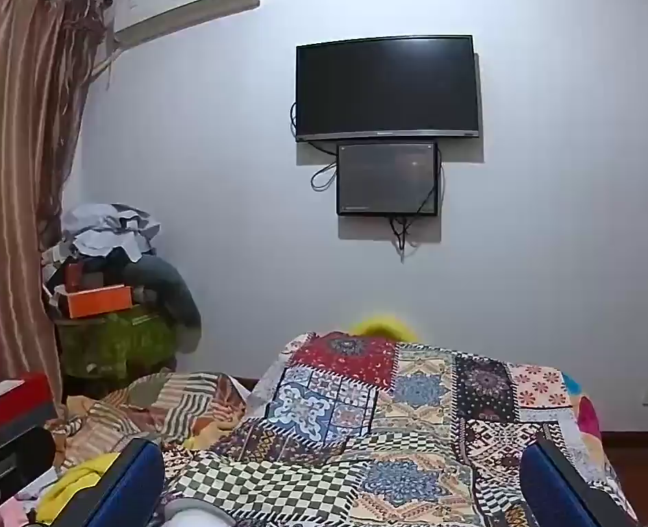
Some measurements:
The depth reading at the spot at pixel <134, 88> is 2.0m.
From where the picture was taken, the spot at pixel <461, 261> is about 1.6m away.
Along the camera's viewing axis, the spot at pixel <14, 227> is 1.6m out.
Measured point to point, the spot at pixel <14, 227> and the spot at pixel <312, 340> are 1.6m apart.
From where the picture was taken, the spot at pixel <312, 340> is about 1.1m away.
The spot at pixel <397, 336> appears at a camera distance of 1.7m.
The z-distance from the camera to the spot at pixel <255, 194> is 1.8m.
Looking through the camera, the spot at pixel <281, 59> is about 1.7m away.
